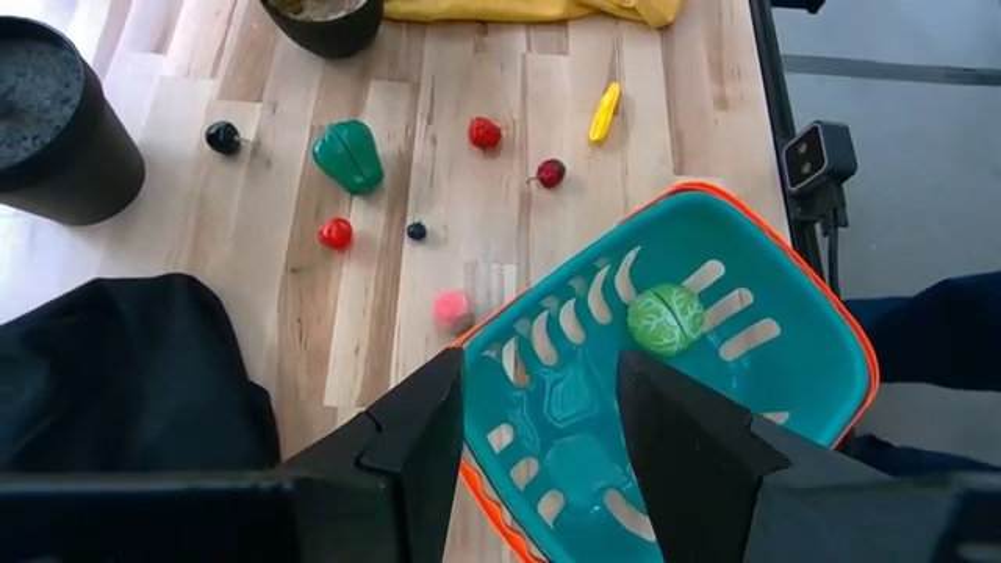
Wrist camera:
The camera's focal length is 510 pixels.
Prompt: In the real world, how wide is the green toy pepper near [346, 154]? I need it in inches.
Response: The green toy pepper near [346, 154]: about 2.1 inches.

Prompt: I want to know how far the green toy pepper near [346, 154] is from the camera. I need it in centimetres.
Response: The green toy pepper near [346, 154] sits about 37.3 centimetres away.

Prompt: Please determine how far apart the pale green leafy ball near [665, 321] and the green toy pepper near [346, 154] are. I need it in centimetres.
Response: My estimate is 26.1 centimetres.

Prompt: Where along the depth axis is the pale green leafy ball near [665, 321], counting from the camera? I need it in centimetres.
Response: 35.8 centimetres.

